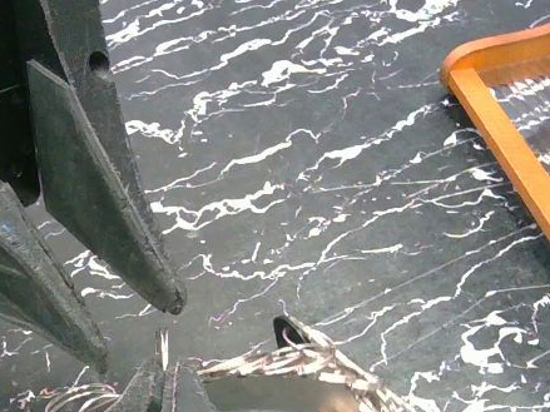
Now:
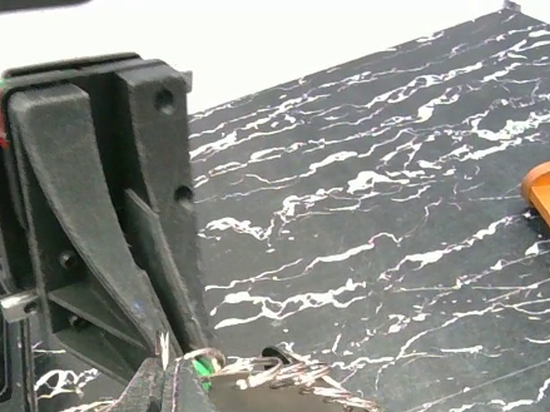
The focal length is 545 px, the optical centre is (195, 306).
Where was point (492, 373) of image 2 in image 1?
[412, 272]
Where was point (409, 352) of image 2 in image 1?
[330, 256]
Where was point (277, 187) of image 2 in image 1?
[186, 83]
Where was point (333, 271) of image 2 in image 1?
[250, 173]
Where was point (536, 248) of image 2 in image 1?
[454, 138]
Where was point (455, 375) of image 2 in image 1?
[376, 276]
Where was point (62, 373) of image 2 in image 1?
out of view
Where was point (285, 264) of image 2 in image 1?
[198, 169]
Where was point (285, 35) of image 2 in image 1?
out of view
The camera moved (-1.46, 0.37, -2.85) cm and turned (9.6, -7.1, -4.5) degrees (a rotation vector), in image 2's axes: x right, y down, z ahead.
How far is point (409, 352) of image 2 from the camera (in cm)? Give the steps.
Match in image 1: (330, 256)
Lens distortion: small
Corrected for the turn = (330, 256) rotated by (-9.6, 7.1, 4.5) degrees = (405, 361)
Disparity in y = 361 - 352 = 9 px, too small to triangulate
Depth by eye ~ 39.3 cm
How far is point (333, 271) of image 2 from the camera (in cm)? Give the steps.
Match in image 1: (250, 173)
Lens distortion: small
Corrected for the turn = (250, 173) rotated by (-9.6, 7.1, 4.5) degrees = (324, 272)
Disparity in x = 324 - 333 = -9 px, too small to triangulate
Depth by eye ~ 46.6 cm
